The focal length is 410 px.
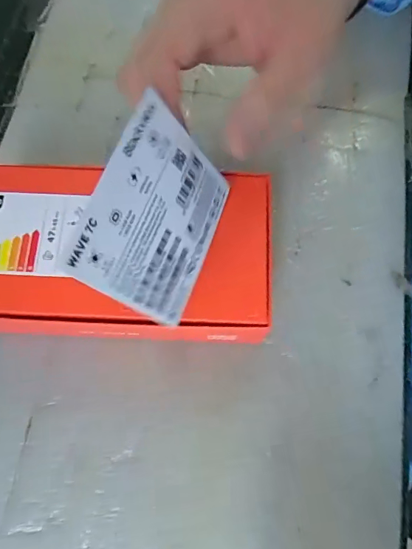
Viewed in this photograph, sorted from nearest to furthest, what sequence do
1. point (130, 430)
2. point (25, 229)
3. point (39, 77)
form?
point (25, 229), point (130, 430), point (39, 77)

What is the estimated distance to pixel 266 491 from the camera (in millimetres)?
239

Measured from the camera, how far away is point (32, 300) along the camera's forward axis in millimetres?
218

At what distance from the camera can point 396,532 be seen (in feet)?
0.733

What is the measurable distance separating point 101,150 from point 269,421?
235 millimetres

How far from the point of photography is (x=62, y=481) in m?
0.244

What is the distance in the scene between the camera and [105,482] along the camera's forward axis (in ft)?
0.801

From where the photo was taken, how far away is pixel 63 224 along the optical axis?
0.754 feet

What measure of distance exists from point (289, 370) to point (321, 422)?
0.035 metres

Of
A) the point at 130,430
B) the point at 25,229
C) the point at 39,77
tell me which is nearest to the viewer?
the point at 25,229

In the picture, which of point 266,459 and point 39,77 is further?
point 39,77

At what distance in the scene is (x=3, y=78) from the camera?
337mm

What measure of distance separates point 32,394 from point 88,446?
4.9 cm

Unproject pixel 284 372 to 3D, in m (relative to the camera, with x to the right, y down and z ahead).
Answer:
(0.049, 0.061, 0.259)

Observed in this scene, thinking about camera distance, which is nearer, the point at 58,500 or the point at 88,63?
the point at 58,500

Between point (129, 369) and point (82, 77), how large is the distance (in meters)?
0.233

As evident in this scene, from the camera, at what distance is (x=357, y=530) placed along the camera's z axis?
22.7 cm

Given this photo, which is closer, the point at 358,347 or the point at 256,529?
the point at 256,529

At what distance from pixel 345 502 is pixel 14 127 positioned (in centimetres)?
34.7

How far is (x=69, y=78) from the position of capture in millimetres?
329

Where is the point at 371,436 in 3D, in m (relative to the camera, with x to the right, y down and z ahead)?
(0.097, 0.095, 0.243)

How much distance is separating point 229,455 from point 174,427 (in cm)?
3.7

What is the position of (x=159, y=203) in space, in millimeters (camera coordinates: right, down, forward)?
(-20, -30, 175)
